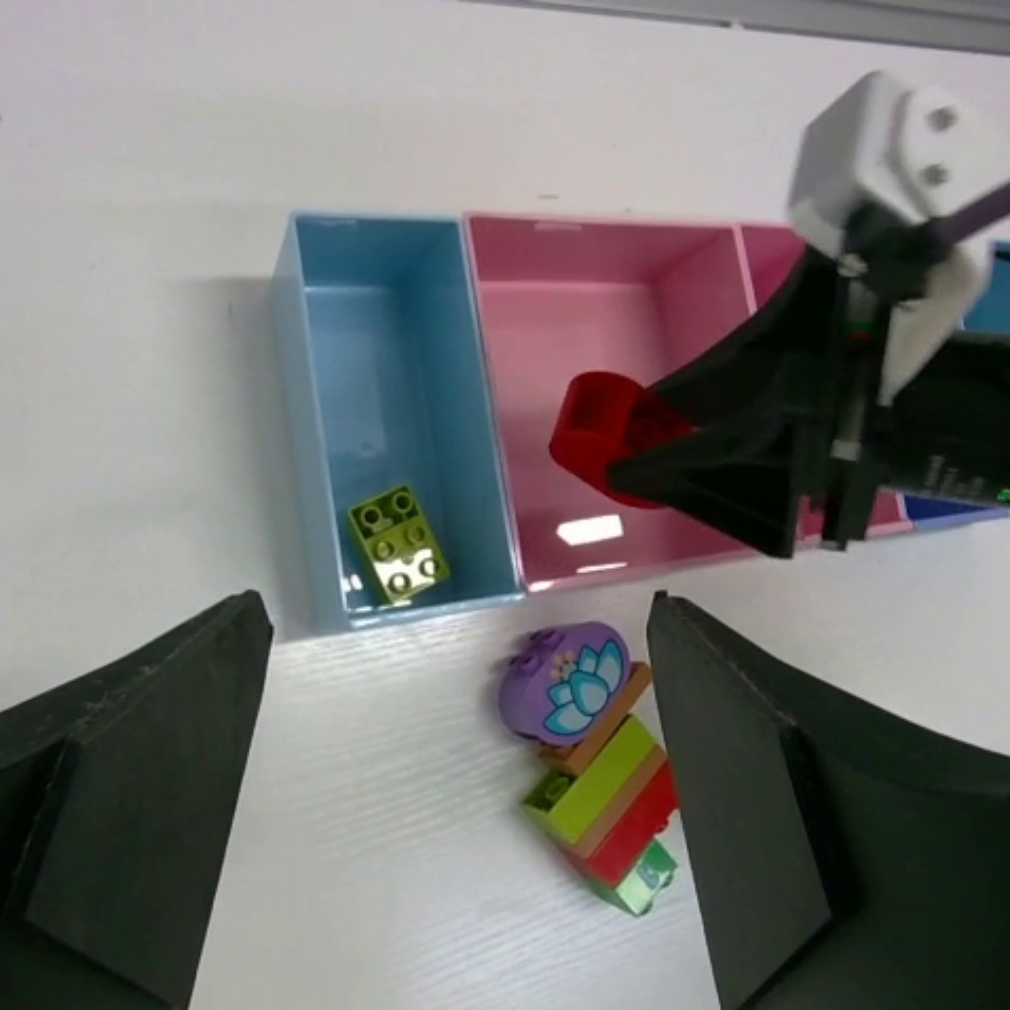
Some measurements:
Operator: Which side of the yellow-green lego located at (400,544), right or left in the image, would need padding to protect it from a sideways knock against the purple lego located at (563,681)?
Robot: right
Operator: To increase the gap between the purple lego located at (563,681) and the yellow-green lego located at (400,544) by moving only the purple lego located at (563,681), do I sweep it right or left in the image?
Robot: right
